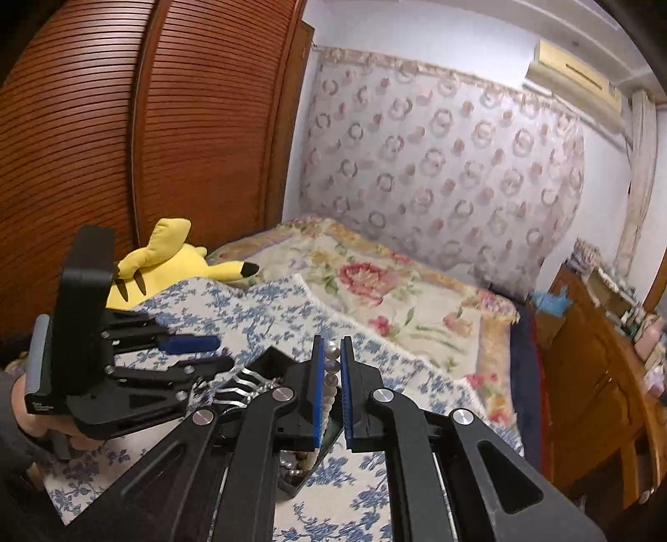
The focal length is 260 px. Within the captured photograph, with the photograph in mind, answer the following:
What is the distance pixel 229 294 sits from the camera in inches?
17.99

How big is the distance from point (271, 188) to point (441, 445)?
1.435 metres

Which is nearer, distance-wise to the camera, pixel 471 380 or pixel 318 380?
pixel 318 380

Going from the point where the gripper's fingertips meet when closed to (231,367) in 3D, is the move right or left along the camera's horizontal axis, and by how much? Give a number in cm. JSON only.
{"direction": "left", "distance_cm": 8.8}

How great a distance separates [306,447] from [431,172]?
1.989 m

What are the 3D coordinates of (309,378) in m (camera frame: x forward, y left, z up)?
(0.091, 0.008, -0.036)

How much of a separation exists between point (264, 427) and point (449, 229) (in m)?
2.028

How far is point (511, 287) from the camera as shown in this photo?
1696 millimetres

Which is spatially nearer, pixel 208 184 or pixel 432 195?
pixel 208 184

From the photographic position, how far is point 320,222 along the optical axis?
142.2 cm

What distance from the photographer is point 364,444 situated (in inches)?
2.62

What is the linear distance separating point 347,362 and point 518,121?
6.828 feet

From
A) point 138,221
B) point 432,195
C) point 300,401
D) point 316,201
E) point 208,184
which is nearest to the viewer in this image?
point 300,401

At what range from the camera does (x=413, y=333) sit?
2.900ft

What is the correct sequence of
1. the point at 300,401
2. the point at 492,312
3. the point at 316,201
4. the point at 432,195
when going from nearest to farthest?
the point at 300,401, the point at 492,312, the point at 432,195, the point at 316,201

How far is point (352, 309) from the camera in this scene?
92.9 centimetres

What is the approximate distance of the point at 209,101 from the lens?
2.348 feet

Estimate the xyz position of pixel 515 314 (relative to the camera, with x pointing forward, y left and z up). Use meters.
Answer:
(1.048, -0.923, -0.169)

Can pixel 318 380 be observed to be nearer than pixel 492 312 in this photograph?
Yes

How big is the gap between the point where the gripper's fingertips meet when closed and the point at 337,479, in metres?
0.205

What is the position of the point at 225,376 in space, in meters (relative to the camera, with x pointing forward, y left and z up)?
(0.311, 0.144, -0.128)

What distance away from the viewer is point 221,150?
90.4cm

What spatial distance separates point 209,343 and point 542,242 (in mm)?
2130

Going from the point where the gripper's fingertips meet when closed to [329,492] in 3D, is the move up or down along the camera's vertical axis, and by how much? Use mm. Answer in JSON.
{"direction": "down", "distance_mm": 190}

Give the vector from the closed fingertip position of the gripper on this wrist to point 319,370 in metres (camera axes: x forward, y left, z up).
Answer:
(-0.033, 0.006, 0.002)

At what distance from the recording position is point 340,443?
10.35 inches

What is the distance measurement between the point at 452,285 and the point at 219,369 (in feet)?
4.058
